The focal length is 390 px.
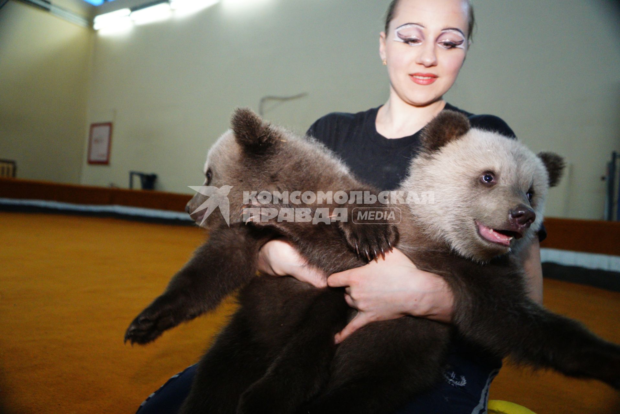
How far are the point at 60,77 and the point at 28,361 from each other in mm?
12919

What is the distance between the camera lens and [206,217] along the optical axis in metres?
1.71

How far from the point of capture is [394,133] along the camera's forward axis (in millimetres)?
1876

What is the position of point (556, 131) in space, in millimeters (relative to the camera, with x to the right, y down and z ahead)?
(3770, -1149, 5891)

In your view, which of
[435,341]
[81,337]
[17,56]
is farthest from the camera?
[17,56]

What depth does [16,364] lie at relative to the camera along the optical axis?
6.40ft

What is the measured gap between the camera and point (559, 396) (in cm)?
214

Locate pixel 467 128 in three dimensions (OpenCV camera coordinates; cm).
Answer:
(63, -32, 155)

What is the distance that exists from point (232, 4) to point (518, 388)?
10283 mm

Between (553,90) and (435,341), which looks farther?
(553,90)

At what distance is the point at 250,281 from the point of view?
162 cm

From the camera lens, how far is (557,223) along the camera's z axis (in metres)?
5.03

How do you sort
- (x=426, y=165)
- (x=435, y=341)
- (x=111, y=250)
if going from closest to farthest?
1. (x=435, y=341)
2. (x=426, y=165)
3. (x=111, y=250)

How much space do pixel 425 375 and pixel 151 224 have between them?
851 cm

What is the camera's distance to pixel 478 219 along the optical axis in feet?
4.47

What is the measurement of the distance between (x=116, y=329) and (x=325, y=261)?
1851 millimetres

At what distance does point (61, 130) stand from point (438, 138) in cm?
1387

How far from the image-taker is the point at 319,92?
28.1ft

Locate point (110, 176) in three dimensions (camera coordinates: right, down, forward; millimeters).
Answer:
(-6361, -963, 12273)

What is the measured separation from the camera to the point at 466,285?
1283 mm

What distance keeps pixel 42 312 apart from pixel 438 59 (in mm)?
2949

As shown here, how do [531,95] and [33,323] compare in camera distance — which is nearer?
[33,323]
